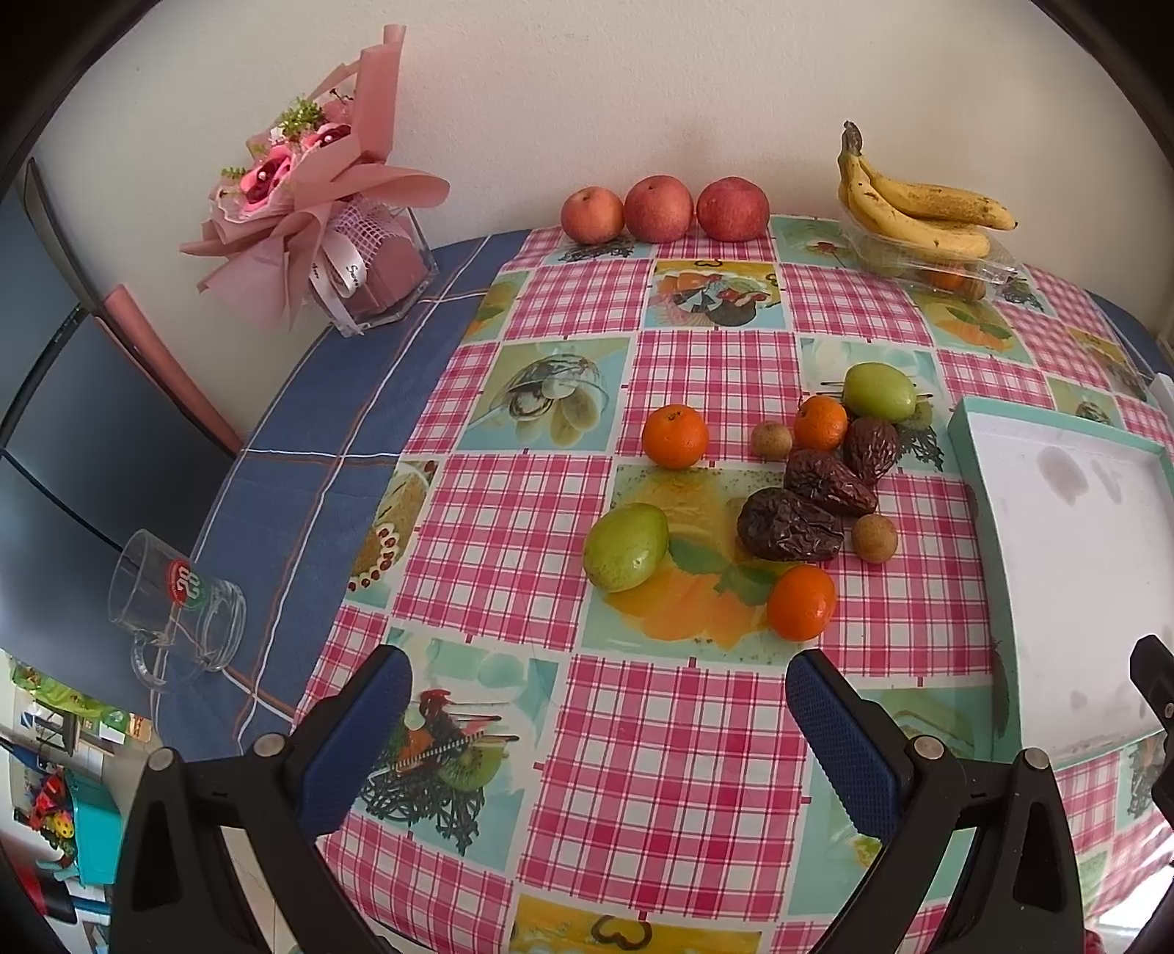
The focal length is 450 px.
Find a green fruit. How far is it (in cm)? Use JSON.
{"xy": [626, 547], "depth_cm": 21.5}
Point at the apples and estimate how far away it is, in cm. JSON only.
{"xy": [659, 208], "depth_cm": 37.3}
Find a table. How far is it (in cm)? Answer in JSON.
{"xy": [661, 771], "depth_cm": 18.4}
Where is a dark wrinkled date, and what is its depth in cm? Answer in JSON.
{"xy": [789, 527], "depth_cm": 20.5}
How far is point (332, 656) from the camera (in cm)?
25.2
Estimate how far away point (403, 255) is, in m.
0.422
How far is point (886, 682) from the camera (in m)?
0.179
